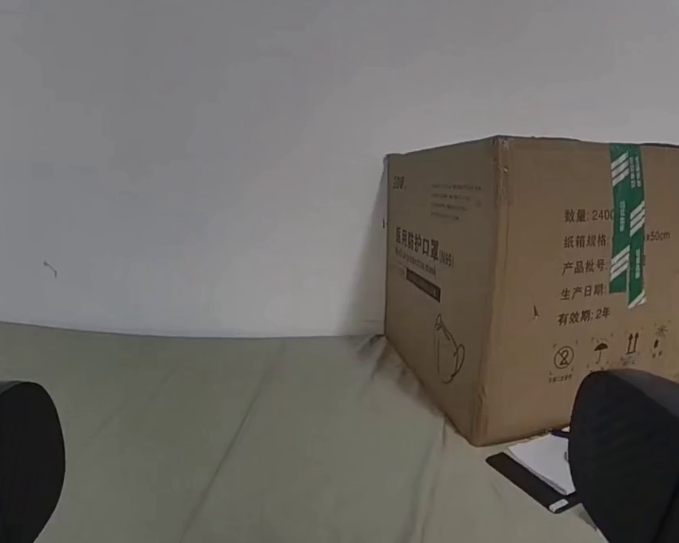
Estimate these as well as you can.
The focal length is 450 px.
### In three-dimensional space, how far apart are the point at (424, 284) and the point at (49, 284)?
[1] 151.0 cm [2] 98.9 cm [3] 64.8 cm [4] 42.5 cm
[2] 98.9 cm

### i need the depth for the point at (169, 123)
[1] 55.2 cm [2] 108.9 cm [3] 14.2 cm [4] 28.0 cm
[2] 108.9 cm

### Depth-wise, the point at (424, 284) or the point at (204, 516): which comes first?
[1] the point at (424, 284) [2] the point at (204, 516)
[2] the point at (204, 516)

### Tell me the distance from the camera to the point at (498, 515).
[1] 109.6 cm [2] 53.5 cm [3] 26.1 cm [4] 12.7 cm
[2] 53.5 cm

### Which is the more faraway one, the point at (49, 284) or the point at (661, 323)?
[1] the point at (661, 323) [2] the point at (49, 284)
[2] the point at (49, 284)

### Tell me the distance between the point at (204, 516) and the point at (498, 515).
[1] 55.4 cm [2] 24.4 cm [3] 83.6 cm [4] 36.8 cm
[4] 36.8 cm

### What depth would a depth sensor at the camera report for the point at (71, 248)?
[1] 157.2 cm [2] 110.2 cm [3] 77.2 cm
[2] 110.2 cm

